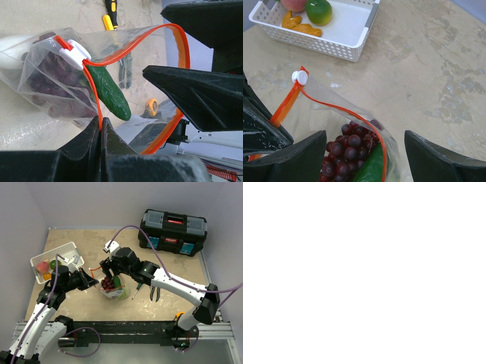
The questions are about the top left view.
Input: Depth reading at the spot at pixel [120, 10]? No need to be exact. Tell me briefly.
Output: It's 20 in away.
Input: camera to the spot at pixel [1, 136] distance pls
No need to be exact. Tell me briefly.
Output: Looks like 10 in.
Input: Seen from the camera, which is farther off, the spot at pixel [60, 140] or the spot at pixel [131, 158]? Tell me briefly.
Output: The farther one is the spot at pixel [60, 140].
